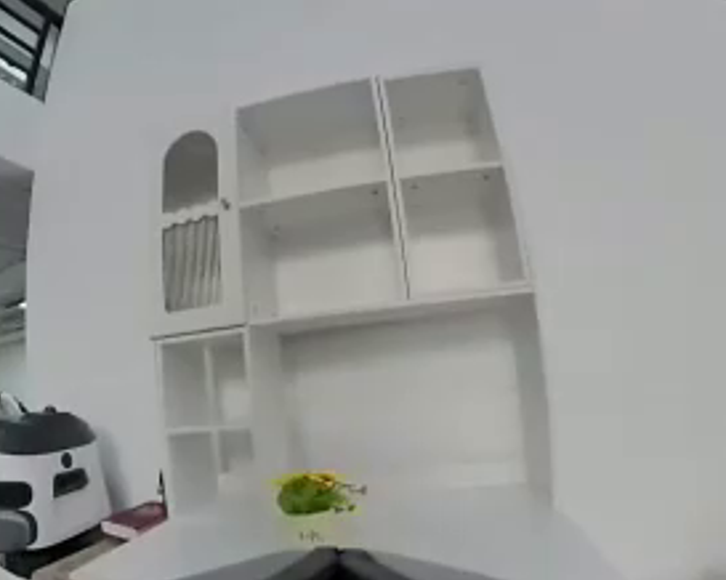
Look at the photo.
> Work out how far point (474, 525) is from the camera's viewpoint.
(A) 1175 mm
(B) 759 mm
B
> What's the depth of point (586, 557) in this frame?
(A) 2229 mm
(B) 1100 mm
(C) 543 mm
C
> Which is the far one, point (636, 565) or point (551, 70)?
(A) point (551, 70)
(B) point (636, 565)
A
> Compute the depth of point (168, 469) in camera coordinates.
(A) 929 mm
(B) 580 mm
A
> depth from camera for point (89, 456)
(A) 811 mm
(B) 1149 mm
B
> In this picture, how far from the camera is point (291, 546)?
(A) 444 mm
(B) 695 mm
B
